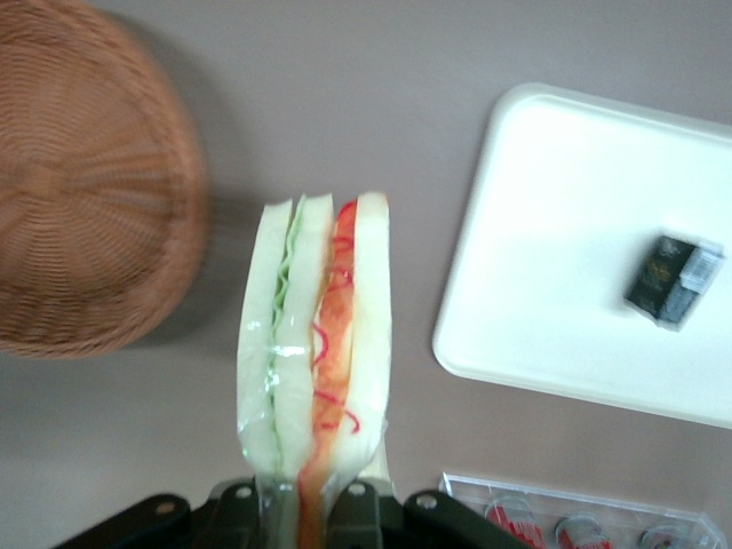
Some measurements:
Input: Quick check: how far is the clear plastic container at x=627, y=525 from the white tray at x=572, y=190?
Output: approx. 392 mm
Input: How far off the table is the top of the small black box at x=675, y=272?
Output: approx. 53 mm
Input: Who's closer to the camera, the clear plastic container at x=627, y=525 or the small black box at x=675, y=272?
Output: the small black box
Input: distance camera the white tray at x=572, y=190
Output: approx. 389 mm
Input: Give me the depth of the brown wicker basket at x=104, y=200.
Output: approx. 382 mm
